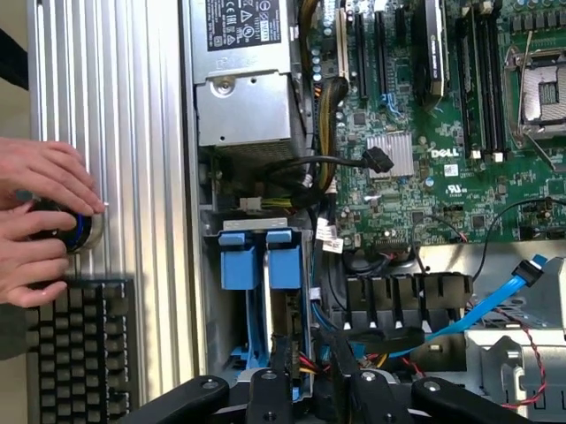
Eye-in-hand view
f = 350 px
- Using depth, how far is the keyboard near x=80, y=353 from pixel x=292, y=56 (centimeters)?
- 38.2 centimeters
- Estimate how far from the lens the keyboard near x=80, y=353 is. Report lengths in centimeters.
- 38.5 centimeters
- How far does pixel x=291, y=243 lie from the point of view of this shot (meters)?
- 0.237 meters
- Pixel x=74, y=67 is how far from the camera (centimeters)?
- 44.1 centimeters
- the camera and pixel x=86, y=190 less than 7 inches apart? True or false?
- false
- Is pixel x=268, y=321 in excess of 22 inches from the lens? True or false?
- false
